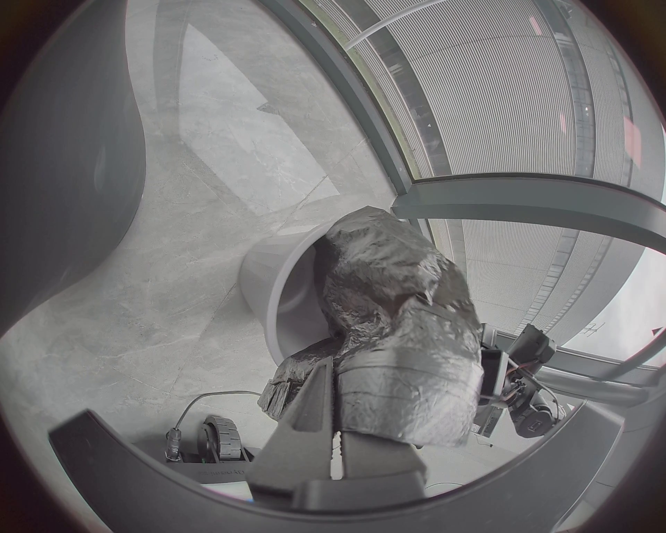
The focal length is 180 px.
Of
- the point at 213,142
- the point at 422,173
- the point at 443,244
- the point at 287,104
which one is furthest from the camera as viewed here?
the point at 443,244

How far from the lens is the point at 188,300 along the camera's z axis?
290 millimetres

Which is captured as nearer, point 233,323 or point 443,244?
point 233,323

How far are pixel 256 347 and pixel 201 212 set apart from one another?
325 mm

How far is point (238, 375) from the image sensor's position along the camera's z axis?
1.220 feet

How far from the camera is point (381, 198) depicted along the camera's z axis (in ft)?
2.03

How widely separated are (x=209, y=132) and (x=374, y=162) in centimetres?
51.0

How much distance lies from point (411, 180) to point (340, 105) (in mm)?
404

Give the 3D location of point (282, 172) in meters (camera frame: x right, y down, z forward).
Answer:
(-0.116, -0.219, 0.377)

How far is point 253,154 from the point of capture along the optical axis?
0.33 meters

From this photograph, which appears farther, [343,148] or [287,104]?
[343,148]

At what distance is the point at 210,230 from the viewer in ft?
0.99

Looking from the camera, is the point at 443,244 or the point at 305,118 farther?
the point at 443,244

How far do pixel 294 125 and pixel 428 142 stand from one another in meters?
0.45

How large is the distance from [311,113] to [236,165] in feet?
0.85

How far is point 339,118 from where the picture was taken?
44.7 centimetres

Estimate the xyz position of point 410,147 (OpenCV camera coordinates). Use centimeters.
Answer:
(28.5, -44.3, 55.9)

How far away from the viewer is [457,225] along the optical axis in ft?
2.30

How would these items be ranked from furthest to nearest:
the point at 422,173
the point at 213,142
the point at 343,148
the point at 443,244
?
the point at 443,244 > the point at 422,173 > the point at 343,148 > the point at 213,142

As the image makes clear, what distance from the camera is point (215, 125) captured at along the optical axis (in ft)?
0.85

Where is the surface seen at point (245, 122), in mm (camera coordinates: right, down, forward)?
(-188, -311, 295)

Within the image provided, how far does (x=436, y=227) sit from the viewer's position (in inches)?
31.26

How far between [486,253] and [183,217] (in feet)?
3.62
